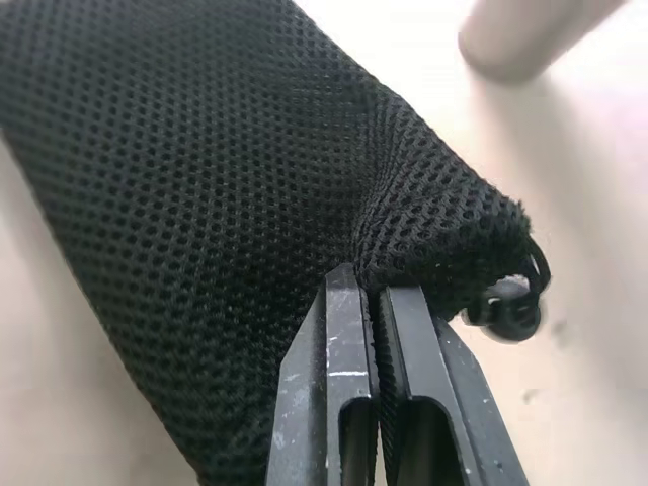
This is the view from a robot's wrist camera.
Estimate depth: pixel (585, 32). Use cm. No need to be exact. Just the number.
16
How far is pixel (459, 280) away from pixel (17, 302)? Use cm. No need to be exact. Just the number.
11
Checking: how far is pixel (24, 352) from my camera right now? Use cm. No need to be exact. Just the number.
10
depth from camera for pixel (459, 280)
Use cm. No need to be exact. Just the number.
8
